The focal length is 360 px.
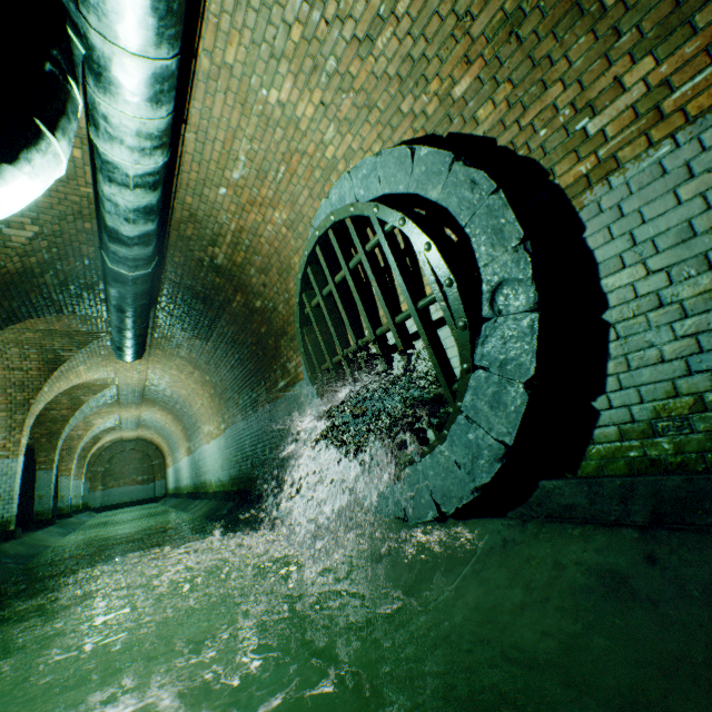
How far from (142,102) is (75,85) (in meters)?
0.58

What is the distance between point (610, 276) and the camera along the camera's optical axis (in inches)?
81.6

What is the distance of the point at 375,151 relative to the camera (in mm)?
3445

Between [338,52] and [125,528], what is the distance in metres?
14.0

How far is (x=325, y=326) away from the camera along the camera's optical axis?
4230mm

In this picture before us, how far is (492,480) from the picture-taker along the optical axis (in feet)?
8.01

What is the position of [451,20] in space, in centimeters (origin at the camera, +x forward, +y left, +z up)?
(256, -68, 241)

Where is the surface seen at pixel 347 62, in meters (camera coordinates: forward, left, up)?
(3.10, 0.07, 2.55)

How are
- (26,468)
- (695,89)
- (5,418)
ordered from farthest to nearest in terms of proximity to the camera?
1. (26,468)
2. (5,418)
3. (695,89)

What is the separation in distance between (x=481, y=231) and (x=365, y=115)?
1788 mm

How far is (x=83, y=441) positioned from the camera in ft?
56.1

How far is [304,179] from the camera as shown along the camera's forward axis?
163 inches

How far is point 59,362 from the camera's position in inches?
344

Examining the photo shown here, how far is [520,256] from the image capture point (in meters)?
2.24

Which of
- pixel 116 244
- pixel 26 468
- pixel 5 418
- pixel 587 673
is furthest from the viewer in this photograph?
pixel 26 468

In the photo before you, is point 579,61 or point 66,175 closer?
point 579,61

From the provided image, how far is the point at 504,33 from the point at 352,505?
449 cm

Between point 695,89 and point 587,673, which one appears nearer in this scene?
point 587,673

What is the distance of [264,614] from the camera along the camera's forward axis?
2742 millimetres

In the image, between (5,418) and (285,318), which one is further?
(5,418)

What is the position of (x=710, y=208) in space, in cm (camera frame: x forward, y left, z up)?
(171, -171, 71)

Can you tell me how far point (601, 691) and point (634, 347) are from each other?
158 cm

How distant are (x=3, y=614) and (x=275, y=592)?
2.88 meters
